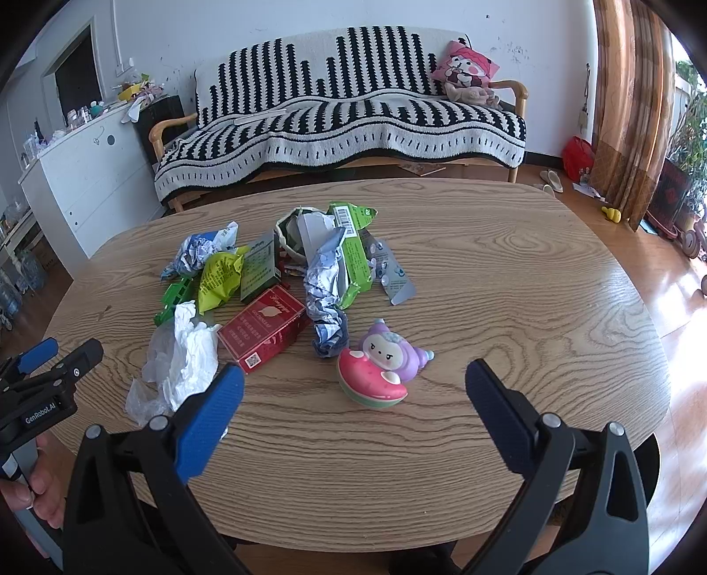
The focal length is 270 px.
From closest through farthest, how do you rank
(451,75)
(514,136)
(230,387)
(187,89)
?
(230,387)
(514,136)
(451,75)
(187,89)

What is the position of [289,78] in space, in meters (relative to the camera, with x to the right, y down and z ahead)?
(-0.345, -1.106, 1.077)

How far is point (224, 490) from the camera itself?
0.16m

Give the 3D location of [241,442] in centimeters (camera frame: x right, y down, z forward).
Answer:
(-9.8, 13.2, 19.3)

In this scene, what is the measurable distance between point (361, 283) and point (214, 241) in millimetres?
214

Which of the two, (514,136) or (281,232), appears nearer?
(281,232)

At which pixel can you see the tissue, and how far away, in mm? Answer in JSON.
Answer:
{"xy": [189, 354], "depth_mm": 214}

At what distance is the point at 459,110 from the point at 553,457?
1.13m

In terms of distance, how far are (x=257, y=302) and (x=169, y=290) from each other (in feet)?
0.44

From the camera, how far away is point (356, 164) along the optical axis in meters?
0.96

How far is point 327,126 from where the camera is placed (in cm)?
84.9

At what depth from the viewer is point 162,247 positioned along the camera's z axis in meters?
0.42

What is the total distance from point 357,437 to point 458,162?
1.05 m

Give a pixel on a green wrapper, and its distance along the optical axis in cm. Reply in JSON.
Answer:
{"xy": [353, 252], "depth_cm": 27.9}

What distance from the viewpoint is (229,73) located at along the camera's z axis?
102.4 cm

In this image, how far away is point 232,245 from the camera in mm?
364

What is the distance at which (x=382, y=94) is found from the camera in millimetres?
1111

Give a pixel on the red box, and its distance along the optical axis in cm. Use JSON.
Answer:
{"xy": [263, 327], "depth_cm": 24.6}

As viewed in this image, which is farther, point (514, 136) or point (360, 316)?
point (514, 136)

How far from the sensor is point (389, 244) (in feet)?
1.15
